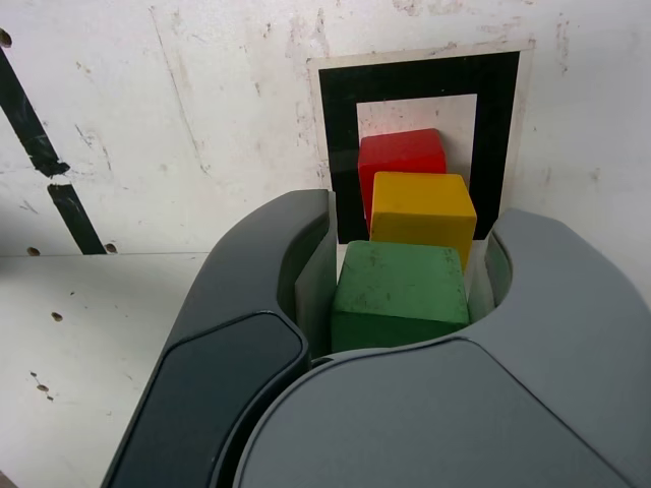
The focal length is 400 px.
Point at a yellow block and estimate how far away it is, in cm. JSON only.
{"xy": [432, 205], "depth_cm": 15.5}
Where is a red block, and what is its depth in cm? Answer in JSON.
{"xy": [414, 151], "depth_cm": 19.1}
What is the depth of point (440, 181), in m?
0.174
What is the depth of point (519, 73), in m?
0.193
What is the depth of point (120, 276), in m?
0.301
